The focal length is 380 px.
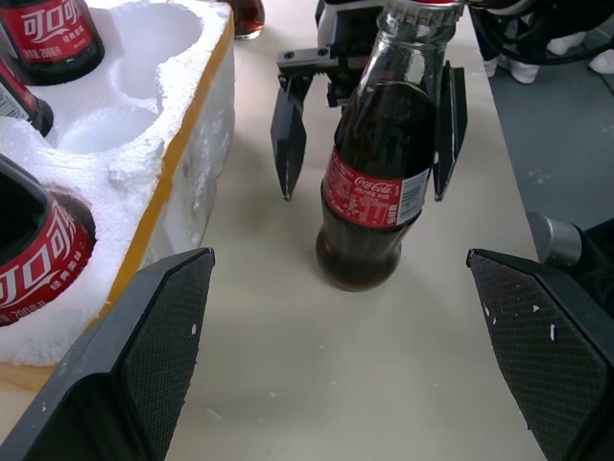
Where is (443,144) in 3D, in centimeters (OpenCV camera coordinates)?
(6.3, -4.1, 17.7)

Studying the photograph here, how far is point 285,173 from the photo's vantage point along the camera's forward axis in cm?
19.6

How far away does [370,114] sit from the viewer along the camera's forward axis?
156 mm

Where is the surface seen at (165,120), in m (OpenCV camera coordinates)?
(-0.071, -0.056, 0.188)

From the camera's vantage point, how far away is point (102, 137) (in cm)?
23.3

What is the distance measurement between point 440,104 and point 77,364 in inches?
7.22

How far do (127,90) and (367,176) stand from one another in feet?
0.60

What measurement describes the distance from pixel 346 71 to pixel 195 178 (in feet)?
0.35

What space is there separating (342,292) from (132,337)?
7.57 inches

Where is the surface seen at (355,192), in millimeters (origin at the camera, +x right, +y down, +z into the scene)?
(22, -18, 175)

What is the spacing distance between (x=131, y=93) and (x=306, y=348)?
0.20 meters

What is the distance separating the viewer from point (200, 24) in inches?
9.47

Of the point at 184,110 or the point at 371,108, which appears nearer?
the point at 371,108

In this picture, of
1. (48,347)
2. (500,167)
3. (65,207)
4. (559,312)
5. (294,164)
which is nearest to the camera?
(559,312)

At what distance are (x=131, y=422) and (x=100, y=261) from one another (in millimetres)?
102

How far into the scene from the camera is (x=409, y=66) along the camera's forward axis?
0.14m

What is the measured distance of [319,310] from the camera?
0.24 m

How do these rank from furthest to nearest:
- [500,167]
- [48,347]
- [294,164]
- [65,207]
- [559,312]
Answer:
1. [500,167]
2. [294,164]
3. [65,207]
4. [48,347]
5. [559,312]

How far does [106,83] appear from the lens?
9.76 inches

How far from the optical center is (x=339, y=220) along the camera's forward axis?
19.3 centimetres

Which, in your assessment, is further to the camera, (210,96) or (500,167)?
(500,167)

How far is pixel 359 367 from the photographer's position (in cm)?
21.9

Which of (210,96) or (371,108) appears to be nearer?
(371,108)
